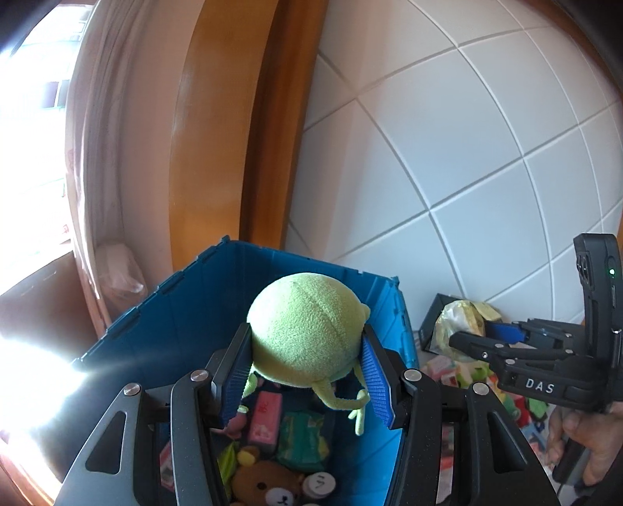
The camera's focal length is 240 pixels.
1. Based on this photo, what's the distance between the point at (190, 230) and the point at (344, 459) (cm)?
77.7 centimeters
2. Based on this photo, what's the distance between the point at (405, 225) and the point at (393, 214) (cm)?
5.3 centimeters
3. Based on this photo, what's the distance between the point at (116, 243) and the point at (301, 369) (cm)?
132.8 centimeters
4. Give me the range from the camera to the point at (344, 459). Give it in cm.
32.3 centimeters
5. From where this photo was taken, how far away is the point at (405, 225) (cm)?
71.2 centimeters
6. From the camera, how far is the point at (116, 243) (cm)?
96.5 centimeters
